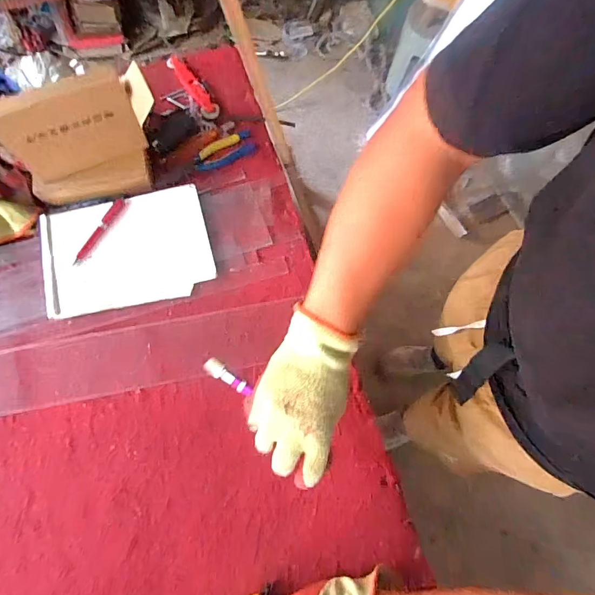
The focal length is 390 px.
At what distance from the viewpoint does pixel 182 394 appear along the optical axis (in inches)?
22.32

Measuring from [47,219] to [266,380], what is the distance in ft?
1.55

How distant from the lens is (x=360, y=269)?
0.38 meters

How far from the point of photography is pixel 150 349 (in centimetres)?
58.7

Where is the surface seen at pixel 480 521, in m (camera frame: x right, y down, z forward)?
(0.584, 0.716, 1.281)

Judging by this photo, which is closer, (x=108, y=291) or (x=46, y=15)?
(x=108, y=291)

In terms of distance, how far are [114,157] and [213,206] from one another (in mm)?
185

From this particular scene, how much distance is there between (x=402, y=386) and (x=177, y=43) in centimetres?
205.9

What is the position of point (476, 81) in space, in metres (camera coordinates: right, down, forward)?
(0.127, -0.155, 0.280)

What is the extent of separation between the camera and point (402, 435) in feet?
4.24

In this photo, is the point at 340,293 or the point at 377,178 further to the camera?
the point at 340,293

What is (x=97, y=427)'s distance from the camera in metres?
0.55

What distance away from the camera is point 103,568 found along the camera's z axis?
503 mm

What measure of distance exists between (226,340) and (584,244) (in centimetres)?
45.1

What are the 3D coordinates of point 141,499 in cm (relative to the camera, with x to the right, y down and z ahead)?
(-21.2, 27.4, 52.3)

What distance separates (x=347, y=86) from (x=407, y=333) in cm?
125.1

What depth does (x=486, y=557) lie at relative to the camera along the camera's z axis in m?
1.21

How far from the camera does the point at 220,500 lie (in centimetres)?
53.2

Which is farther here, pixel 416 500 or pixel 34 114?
pixel 416 500

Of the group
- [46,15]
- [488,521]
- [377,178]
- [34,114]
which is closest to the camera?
[377,178]

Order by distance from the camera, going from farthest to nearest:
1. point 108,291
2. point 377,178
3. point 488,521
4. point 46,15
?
1. point 46,15
2. point 488,521
3. point 108,291
4. point 377,178

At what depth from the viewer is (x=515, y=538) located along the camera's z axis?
4.060 ft

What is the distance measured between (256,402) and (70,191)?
1.634ft
